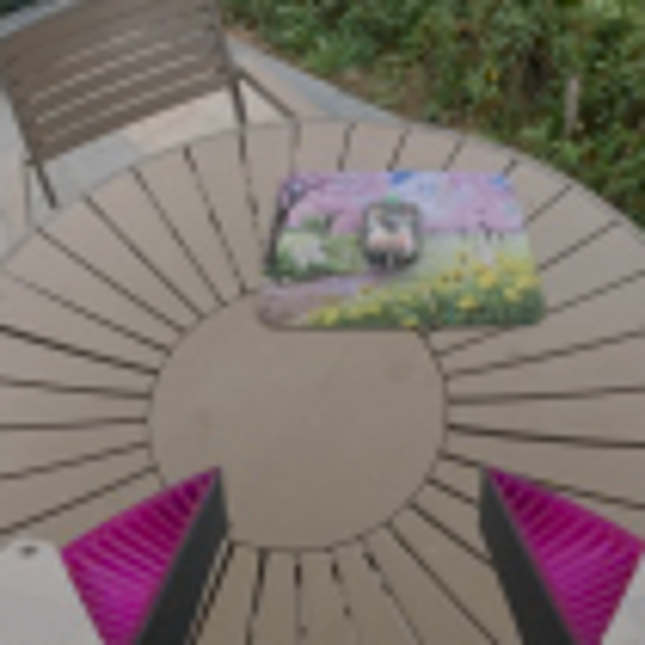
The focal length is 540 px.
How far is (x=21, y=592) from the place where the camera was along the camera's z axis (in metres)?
0.083

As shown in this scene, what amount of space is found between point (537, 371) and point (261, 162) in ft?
1.351

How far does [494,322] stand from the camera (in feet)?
1.569

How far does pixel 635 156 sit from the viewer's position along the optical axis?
56.06 inches

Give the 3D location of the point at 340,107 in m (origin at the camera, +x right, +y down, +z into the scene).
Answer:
(0.068, -0.870, 2.062)

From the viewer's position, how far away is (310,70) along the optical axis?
227.2cm

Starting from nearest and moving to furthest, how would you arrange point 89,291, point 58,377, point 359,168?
point 58,377, point 89,291, point 359,168

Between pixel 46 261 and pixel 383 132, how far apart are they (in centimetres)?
45.4

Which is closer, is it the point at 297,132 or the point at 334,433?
the point at 334,433

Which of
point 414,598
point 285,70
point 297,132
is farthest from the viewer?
point 285,70

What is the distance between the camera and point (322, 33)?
2229 millimetres

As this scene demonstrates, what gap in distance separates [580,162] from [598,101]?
0.223m

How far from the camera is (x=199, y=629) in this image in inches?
13.40

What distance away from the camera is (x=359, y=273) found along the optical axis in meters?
0.523

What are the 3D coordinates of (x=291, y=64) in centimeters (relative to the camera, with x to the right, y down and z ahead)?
(-15.9, -121.0, 233.1)

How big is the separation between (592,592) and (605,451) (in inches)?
14.06

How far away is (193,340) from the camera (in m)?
0.493

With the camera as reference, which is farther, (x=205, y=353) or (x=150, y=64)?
(x=150, y=64)

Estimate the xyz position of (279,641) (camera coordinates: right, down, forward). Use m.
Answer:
(-0.034, 0.229, 0.334)

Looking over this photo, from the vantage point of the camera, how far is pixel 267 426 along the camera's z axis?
1.434 ft

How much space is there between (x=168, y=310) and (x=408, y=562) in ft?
1.055

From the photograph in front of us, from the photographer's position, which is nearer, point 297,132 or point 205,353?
point 205,353

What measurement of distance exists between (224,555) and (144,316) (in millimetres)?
250
